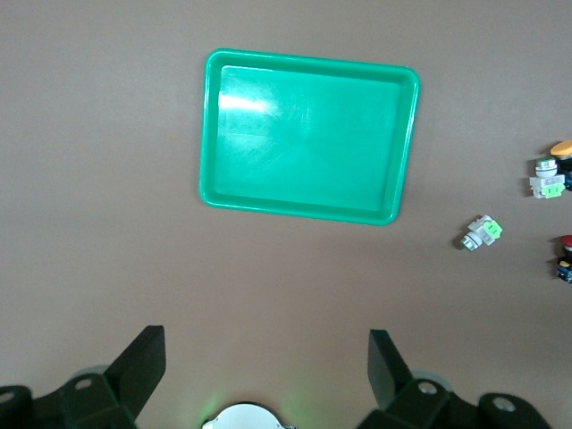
With respect to the picture, does the green button head down or up to reach the green tray @ (307,134)?
[A] down [B] up
Answer: [B]
Is the green button on the right-hand or left-hand side of the green tray @ (307,134) in this picture?
[A] right [B] left
Answer: [A]
Does the green tray @ (307,134) measure less than 20 cm in width?
[A] Yes [B] No
Answer: [B]
